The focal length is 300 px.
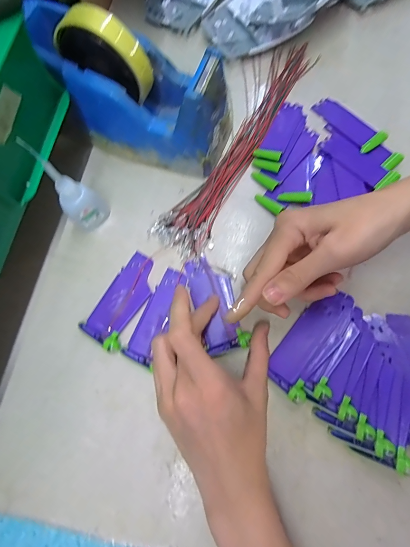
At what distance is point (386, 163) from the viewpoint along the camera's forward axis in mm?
300

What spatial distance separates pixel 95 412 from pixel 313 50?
0.443 m

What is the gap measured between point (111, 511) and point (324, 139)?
390mm

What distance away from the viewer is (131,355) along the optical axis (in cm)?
26.5

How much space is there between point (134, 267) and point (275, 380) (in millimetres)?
163

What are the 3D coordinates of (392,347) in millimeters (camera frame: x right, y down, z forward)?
(154, 61, 251)

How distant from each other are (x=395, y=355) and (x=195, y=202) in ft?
0.728

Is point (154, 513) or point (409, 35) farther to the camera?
point (409, 35)

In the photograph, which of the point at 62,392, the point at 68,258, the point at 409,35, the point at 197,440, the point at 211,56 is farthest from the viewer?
the point at 409,35

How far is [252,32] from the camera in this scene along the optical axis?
1.114 feet

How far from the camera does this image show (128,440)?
253 millimetres

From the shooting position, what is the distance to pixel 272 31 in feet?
1.088

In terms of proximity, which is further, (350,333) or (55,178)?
(350,333)

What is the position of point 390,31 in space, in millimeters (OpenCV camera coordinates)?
(218, -286, 349)

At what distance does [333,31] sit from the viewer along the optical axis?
34.3cm

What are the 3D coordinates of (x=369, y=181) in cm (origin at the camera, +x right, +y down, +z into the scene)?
(16.1, -9.0, 29.3)

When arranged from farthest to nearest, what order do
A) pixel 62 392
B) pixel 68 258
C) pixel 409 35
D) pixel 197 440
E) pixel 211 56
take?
pixel 409 35
pixel 68 258
pixel 62 392
pixel 211 56
pixel 197 440

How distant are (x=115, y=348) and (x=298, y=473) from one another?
0.179 metres

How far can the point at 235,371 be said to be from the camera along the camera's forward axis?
0.858 feet

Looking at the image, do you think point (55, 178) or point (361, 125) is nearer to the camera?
point (55, 178)

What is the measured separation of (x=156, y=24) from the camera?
35.5cm

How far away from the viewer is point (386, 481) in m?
0.239

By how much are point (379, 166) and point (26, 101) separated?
0.319 meters
